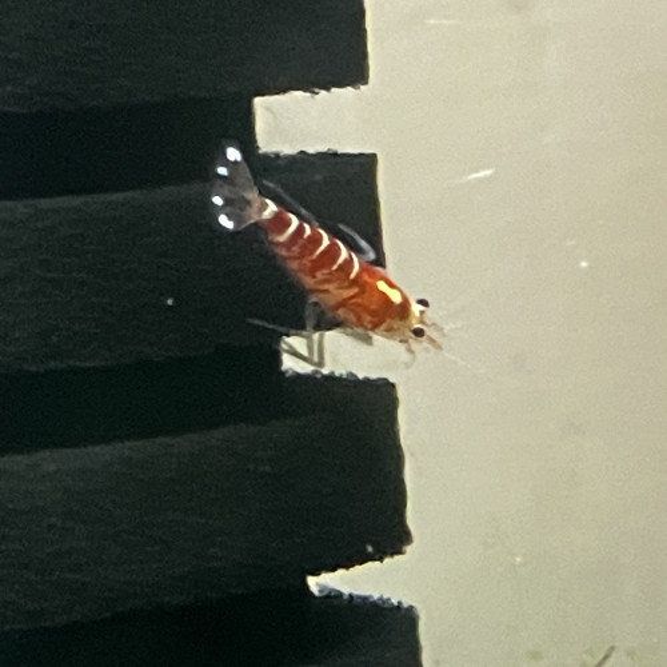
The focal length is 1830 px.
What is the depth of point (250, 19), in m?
0.126
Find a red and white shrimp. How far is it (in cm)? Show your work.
Position in the image: (318, 259)
Edges: (216, 174), (438, 344)
Apparent span = sqrt((438 - 216)^2 + (344 - 174)^2) = 280 px
Actual span ≈ 2.1 cm
Depth = focal length * actual span / apparent span = 1830 * 2.1 / 280 = 13.7 cm
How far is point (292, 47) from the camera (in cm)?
12.7
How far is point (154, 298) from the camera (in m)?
0.127
